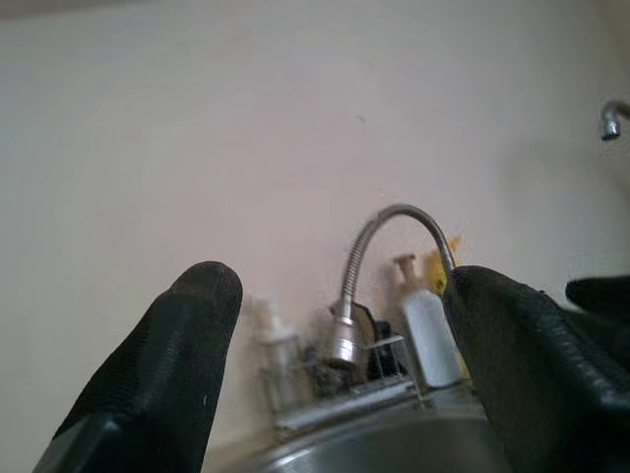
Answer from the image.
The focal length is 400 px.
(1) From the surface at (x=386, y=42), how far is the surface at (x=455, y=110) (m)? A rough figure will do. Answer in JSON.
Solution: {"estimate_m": 0.20}
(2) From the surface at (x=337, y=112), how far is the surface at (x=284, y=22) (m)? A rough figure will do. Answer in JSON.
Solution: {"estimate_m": 0.23}
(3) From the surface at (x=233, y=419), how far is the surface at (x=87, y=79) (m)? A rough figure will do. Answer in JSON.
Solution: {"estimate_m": 0.68}
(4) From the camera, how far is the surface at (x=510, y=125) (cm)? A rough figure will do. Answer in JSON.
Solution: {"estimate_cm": 80}
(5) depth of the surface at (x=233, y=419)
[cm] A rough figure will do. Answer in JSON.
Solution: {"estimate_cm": 57}
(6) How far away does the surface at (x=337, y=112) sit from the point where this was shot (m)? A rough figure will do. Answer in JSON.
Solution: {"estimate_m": 0.78}
